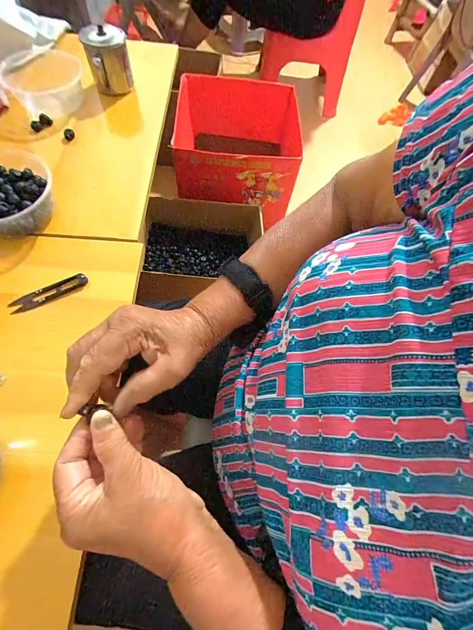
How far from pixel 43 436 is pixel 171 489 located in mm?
219

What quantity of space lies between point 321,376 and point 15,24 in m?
0.972

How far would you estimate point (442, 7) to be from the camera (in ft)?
5.109

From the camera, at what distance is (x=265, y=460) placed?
23.1 centimetres

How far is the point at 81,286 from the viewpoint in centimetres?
42.1

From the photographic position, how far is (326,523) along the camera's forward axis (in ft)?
0.536

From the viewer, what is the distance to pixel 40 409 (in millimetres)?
354

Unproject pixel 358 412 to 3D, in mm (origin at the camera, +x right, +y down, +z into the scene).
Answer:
(69, 55, 168)

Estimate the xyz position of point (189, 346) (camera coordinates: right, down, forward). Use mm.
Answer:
(-40, 28, 259)

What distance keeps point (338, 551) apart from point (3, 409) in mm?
380

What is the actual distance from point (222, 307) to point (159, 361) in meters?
0.078

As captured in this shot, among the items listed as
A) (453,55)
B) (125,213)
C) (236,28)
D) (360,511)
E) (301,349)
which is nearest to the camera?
(360,511)

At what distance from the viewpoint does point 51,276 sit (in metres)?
0.428

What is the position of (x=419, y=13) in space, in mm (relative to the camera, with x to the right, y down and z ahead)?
(1087, -1793, 1772)

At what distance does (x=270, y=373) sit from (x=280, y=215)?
0.835 metres

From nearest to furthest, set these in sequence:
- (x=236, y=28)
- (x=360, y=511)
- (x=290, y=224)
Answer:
1. (x=360, y=511)
2. (x=290, y=224)
3. (x=236, y=28)

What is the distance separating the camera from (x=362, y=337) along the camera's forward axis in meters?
0.176

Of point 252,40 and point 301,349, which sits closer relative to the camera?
point 301,349

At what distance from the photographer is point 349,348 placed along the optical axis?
179mm

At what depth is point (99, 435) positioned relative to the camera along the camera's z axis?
0.225 meters

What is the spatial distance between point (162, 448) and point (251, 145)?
3.653 ft

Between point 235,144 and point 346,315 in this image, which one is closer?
point 346,315

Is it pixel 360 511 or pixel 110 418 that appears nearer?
pixel 360 511
